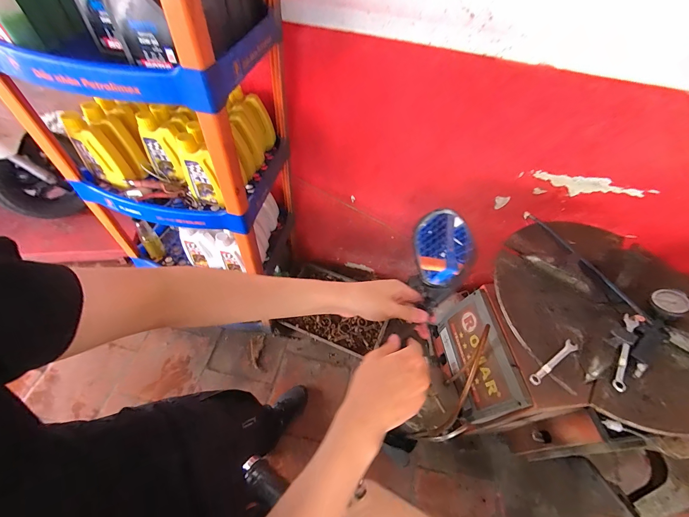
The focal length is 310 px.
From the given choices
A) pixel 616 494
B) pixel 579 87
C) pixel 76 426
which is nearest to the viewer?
pixel 76 426

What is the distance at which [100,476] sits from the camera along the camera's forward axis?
464mm

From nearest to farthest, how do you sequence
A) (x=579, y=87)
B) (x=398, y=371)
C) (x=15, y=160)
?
1. (x=398, y=371)
2. (x=579, y=87)
3. (x=15, y=160)

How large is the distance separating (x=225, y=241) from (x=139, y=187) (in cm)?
28.5

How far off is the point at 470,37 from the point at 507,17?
83 mm

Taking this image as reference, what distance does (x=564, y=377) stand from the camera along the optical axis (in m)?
0.635

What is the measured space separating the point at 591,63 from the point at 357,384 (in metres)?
0.914

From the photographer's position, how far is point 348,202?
1281 mm

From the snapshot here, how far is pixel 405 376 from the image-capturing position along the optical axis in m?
0.333

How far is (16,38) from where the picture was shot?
0.573 metres

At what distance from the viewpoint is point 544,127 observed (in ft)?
2.865

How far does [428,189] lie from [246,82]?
28.03 inches

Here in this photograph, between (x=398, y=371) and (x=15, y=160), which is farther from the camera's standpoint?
(x=15, y=160)

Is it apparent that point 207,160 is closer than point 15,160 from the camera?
Yes

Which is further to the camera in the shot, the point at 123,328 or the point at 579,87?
the point at 579,87

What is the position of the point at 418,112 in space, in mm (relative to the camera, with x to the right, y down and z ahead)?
(232, -458, 958)

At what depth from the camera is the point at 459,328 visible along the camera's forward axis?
1.029m

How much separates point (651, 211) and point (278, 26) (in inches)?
50.55

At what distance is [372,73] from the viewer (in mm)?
886

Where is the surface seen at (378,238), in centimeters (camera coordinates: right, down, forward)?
(15.3, -9.1, 138.5)

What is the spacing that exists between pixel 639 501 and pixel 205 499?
1150 mm

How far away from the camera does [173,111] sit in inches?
33.61

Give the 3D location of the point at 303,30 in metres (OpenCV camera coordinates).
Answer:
(-0.107, -0.600, 0.804)
